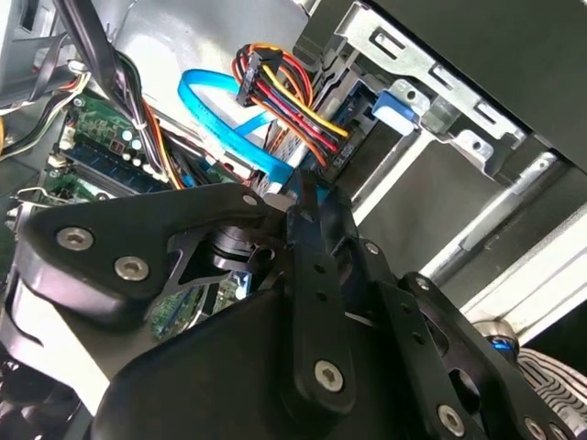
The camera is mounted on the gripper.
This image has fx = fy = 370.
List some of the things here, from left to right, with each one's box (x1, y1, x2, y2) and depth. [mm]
1. black cable bundle: [2, 93, 70, 156], 273 mm
2. black cable bundle: [28, 33, 67, 103], 208 mm
3. green circuit board: [43, 170, 97, 203], 315 mm
4. black cable bundle: [54, 0, 167, 174], 213 mm
5. green circuit board: [71, 94, 138, 147], 289 mm
6. black cable bundle: [162, 130, 216, 185], 257 mm
7. blue flat SATA cable: [178, 70, 294, 185], 157 mm
8. blue flat SATA cable: [234, 112, 276, 136], 233 mm
9. metal drive bracket: [336, 2, 525, 140], 120 mm

